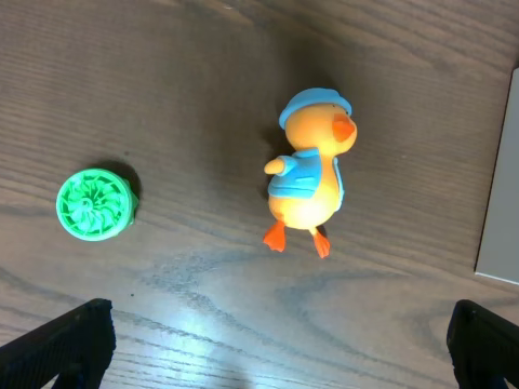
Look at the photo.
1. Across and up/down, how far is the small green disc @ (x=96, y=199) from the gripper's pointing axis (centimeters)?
Left: 12.8 centimeters, down: 4.0 centimeters.
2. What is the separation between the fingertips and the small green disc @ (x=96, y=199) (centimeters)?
20.2 centimeters.
